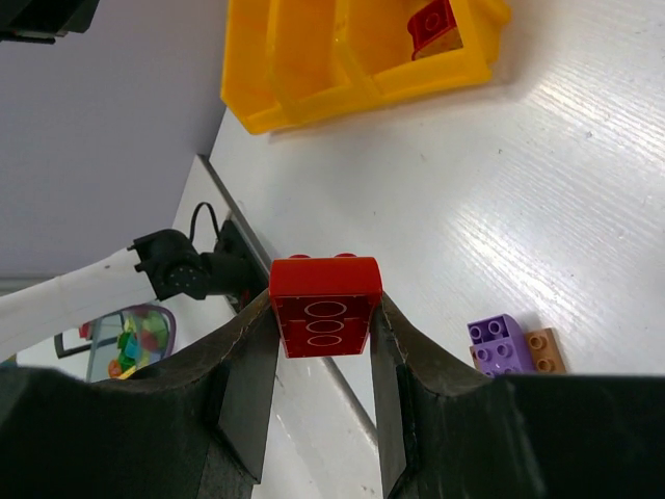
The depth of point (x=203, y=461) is 6.8 cm.
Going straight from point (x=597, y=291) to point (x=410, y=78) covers 21.8 cm.
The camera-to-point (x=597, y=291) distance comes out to 26.7 cm.
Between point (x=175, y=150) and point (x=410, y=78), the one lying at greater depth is point (x=175, y=150).
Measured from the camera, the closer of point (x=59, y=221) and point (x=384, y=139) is point (x=384, y=139).
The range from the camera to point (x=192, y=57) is 66.6 cm.
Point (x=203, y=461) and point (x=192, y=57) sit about 72.7 cm from each other.
